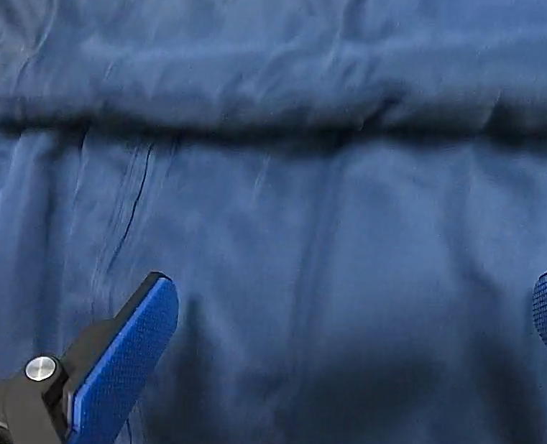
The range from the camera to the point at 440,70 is 139 millimetres.
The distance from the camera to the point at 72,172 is 199 millimetres.
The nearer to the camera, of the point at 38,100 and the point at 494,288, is the point at 494,288.
